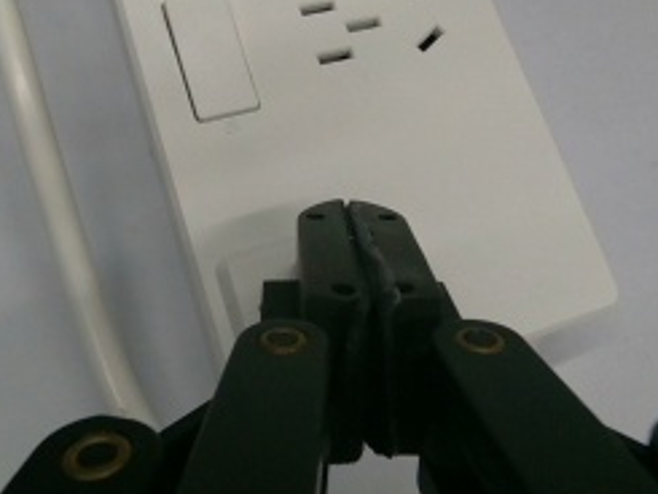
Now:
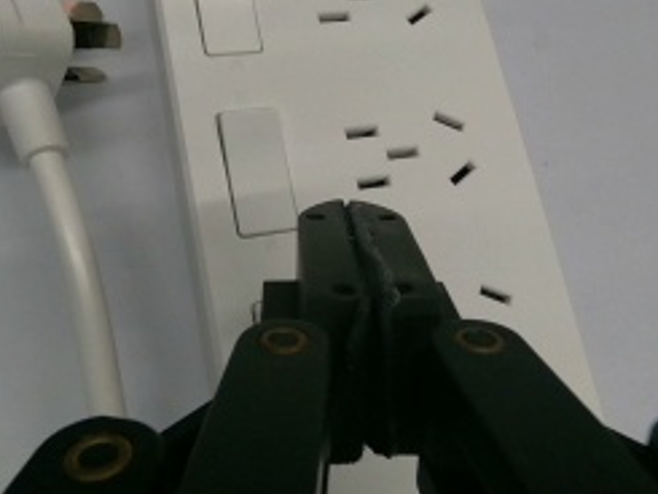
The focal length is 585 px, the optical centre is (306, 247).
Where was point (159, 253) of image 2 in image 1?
[86, 13]
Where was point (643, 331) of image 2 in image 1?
[585, 63]
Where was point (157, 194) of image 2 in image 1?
out of view
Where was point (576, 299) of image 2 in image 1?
[512, 36]
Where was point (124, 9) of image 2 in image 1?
out of view
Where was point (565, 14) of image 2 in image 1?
out of view
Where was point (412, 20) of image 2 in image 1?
out of view
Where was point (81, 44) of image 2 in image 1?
out of view
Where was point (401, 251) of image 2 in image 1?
on the gripper
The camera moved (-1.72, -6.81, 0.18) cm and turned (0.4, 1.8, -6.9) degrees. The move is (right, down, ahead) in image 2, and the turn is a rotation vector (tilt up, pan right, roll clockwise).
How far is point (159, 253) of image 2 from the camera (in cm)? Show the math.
Same point in image 1: (86, 13)
Lens distortion: small
Corrected for the turn = (86, 13) rotated by (-0.4, -1.8, 6.9) degrees = (95, -11)
Disparity in y = -11 - 253 = -264 px
Pixels from centre = -11 - 247 = -258 px
Depth = (focal length * move down - pixels from centre * move ahead) / disparity = (585 * (-6.81) - (-258) * 0.18) / (-264) = (-3983.85 - (-46.44)) / (-264) = -3937.41 / (-264) = 14.9 cm
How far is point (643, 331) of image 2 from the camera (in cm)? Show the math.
Same point in image 1: (585, 63)
Lens distortion: small
Corrected for the turn = (585, 63) rotated by (-0.4, -1.8, 6.9) degrees = (582, 103)
Disparity in y = 103 - 331 = -228 px
Pixels from centre = 103 - 247 = -144 px
Depth = (focal length * move down - pixels from centre * move ahead) / disparity = (585 * (-6.81) - (-144) * 0.18) / (-228) = (-3983.85 - (-25.92)) / (-228) = -3957.93 / (-228) = 17.4 cm
